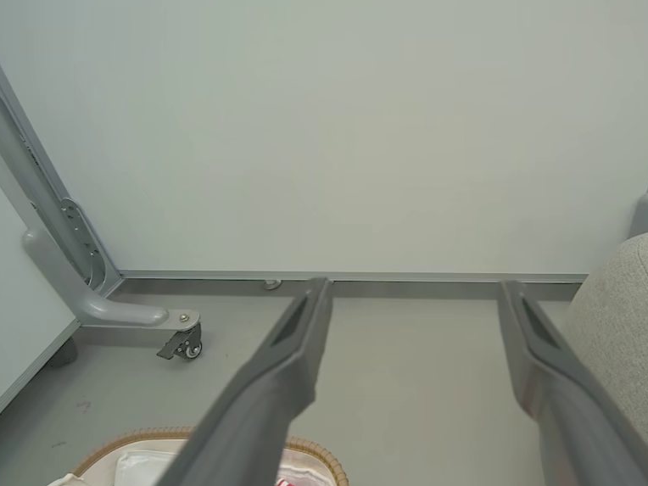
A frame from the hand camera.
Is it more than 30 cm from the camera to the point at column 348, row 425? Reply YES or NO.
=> YES.
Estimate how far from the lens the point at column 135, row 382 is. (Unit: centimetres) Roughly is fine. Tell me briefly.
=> It's about 75 cm away.
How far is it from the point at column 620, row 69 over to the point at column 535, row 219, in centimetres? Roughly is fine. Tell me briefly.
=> 24 cm or so.
